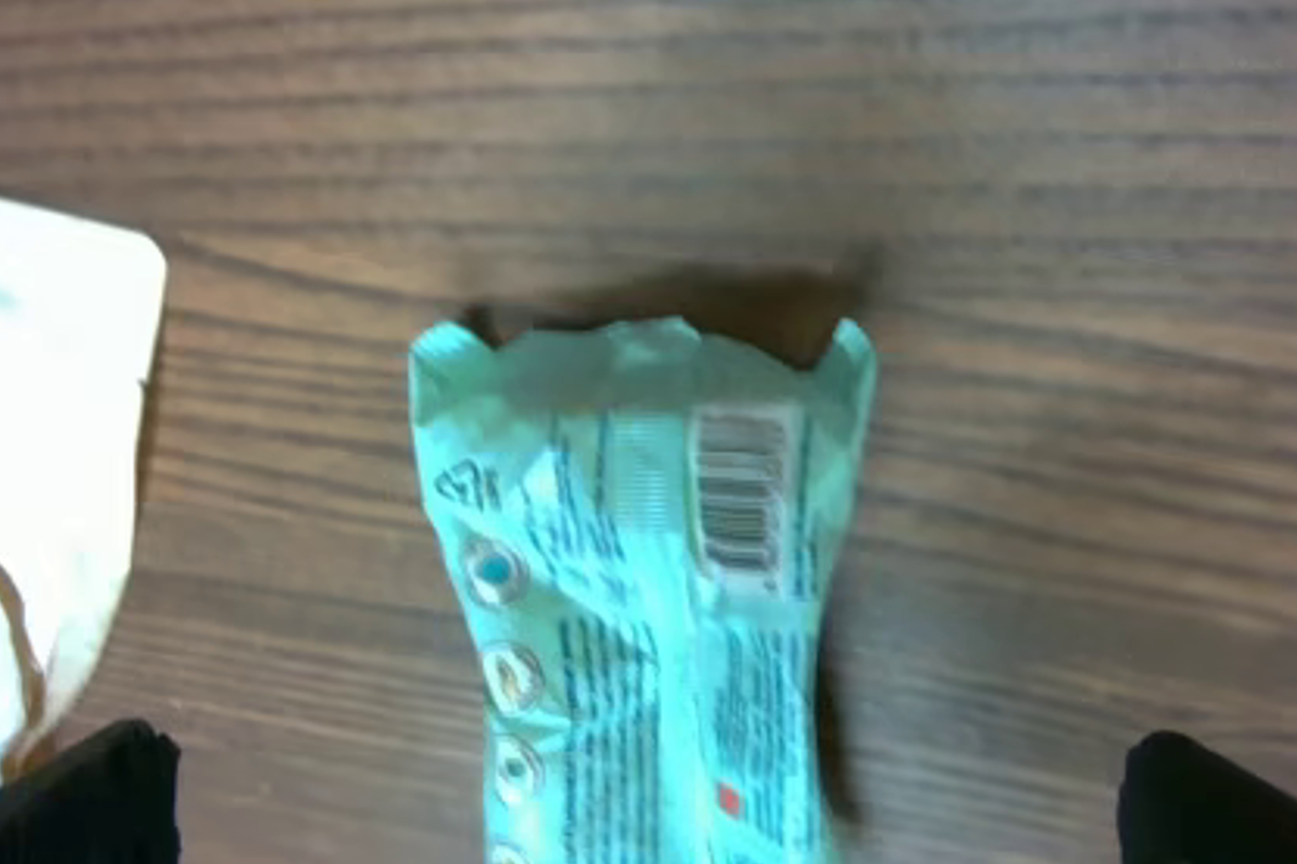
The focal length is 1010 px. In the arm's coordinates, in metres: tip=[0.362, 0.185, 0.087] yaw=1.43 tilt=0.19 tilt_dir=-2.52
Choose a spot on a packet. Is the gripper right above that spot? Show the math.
Packet: at (656, 631)
Spot straight below the gripper: (729, 527)
Offset right in the image ≈ -0.012 m
Offset up in the image ≈ -0.022 m
Image right, in the arm's axes = (cos(yaw), sin(yaw)) = (cos(1.43), sin(1.43)) = (0.140, 0.990)
Image up, in the arm's axes = (-sin(yaw), cos(yaw)) = (-0.990, 0.140)
Move = offset right · image right + offset up · image up = -0.012 · (0.140, 0.990) + (-0.022) · (-0.990, 0.140) = (0.020, -0.015) m
Target = tip + move = (0.362, 0.185) + (0.020, -0.015) = (0.382, 0.170) m
Distance to move = √(0.020² + (-0.015)²) = 0.025 m
Lined up (within 0.02 m)? 0.025 ≥ 0.02, so no
